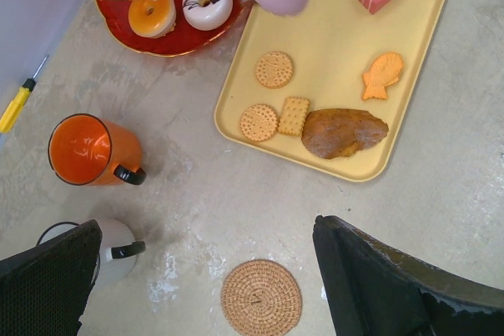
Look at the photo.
If the orange mug were removed, would the number of items to the left of the gripper, from the camera's view, go down? -> yes
Imagine wiping the image blank with a sideways stroke beginning at the left border. Does the orange mug vanish ahead of the centre point? -> yes
